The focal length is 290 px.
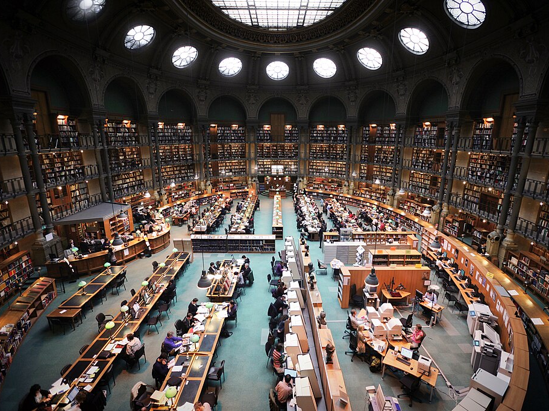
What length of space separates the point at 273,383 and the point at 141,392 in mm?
3061

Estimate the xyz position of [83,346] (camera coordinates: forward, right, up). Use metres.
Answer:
(7.79, -5.07, -3.76)

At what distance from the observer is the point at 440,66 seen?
16.6 metres

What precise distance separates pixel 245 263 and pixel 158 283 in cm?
341

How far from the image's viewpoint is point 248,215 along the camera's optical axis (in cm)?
1861

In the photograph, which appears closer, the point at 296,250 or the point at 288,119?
the point at 296,250

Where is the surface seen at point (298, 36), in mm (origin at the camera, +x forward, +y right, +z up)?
(21354, 1765, 12573)

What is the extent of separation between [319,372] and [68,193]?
51.1 feet

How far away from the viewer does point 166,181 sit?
23417mm

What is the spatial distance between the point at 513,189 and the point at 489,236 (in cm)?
232

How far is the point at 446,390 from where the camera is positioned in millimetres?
7019

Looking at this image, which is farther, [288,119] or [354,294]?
[288,119]

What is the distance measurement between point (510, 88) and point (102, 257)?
2061cm

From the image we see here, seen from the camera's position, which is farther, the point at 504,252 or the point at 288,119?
the point at 288,119

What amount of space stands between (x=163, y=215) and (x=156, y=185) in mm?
2702

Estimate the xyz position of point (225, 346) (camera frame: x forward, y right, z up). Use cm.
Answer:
(859, -144, -421)

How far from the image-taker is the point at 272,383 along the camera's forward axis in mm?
7284

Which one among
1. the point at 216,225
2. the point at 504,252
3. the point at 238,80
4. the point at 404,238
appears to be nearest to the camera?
the point at 504,252

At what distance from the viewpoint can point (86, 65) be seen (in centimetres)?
1565

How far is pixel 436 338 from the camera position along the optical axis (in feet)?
29.2

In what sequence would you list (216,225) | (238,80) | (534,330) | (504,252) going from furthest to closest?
(238,80) → (216,225) → (504,252) → (534,330)

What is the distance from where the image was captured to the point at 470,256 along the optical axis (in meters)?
11.4

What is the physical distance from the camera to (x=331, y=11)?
18816mm
